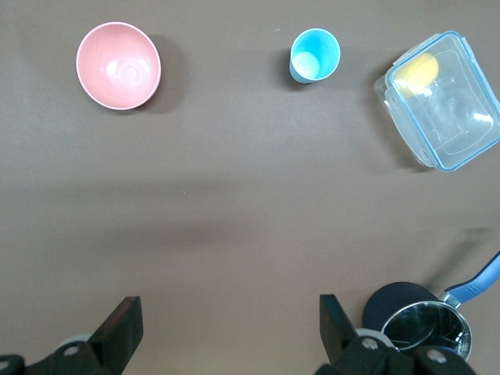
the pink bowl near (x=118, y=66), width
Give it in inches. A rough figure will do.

5 in

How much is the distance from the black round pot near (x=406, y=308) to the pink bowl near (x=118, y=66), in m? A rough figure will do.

0.66 m

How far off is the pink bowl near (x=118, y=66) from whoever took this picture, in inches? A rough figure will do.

20 in

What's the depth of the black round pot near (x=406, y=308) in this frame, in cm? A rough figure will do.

53 cm

